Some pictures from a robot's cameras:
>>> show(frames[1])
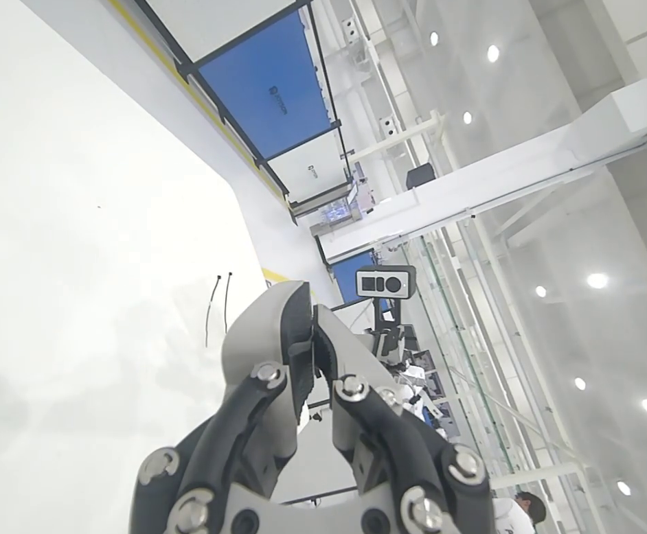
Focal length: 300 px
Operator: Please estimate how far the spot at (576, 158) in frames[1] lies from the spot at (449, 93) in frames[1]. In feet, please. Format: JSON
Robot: {"estimate_ft": 7.4}
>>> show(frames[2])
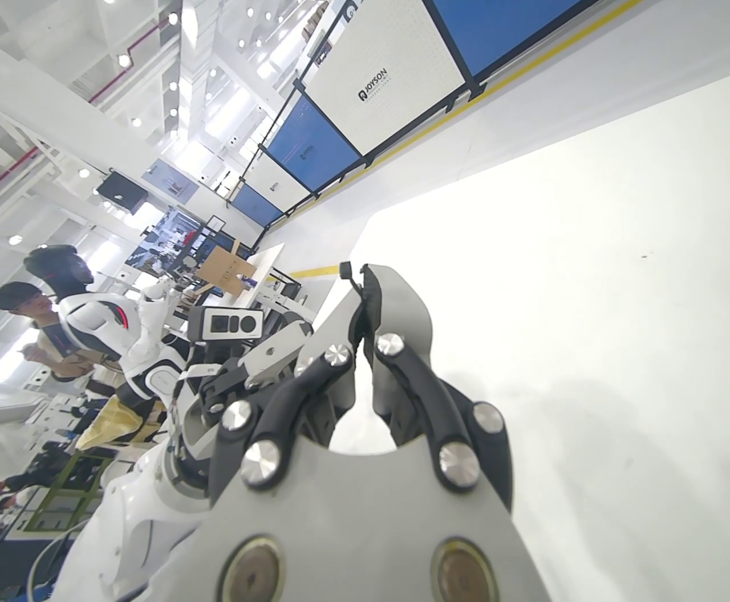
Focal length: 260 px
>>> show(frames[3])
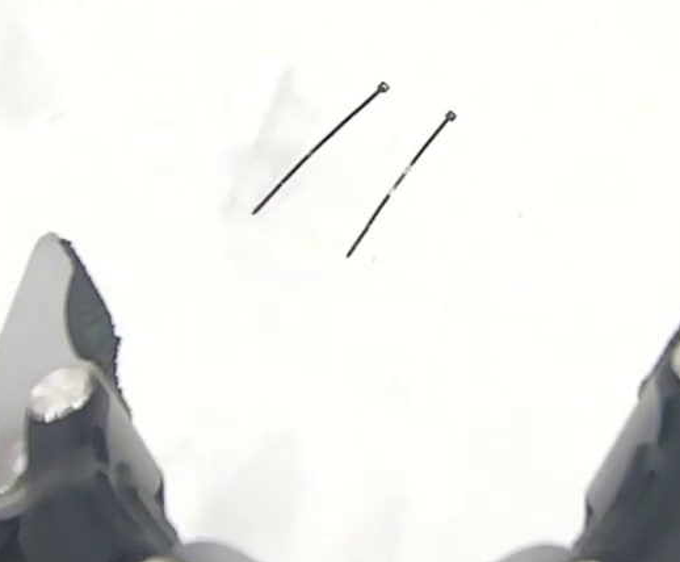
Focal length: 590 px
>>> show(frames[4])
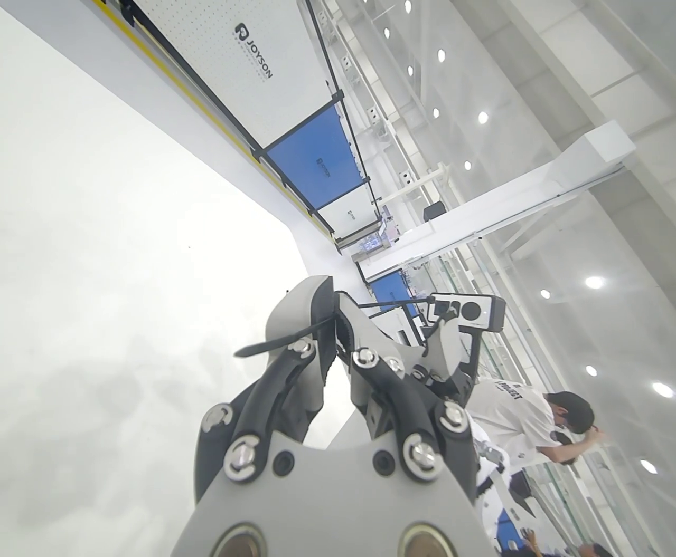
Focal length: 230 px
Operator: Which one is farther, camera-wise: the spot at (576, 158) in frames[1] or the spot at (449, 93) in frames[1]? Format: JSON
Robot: {"estimate": "spot at (449, 93) in frames[1]"}
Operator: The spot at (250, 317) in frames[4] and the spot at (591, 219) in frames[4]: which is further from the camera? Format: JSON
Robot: {"estimate": "spot at (591, 219) in frames[4]"}
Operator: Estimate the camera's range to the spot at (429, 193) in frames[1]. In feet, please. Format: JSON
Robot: {"estimate_ft": 11.3}
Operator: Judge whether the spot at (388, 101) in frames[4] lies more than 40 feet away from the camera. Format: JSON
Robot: {"estimate": false}
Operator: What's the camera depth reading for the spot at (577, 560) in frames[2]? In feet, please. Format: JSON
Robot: {"estimate_ft": 0.6}
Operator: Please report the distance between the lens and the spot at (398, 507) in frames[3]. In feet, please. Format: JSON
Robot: {"estimate_ft": 1.2}
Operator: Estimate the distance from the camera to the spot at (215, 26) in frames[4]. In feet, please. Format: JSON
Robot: {"estimate_ft": 4.0}
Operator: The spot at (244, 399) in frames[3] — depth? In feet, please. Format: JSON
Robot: {"estimate_ft": 1.1}
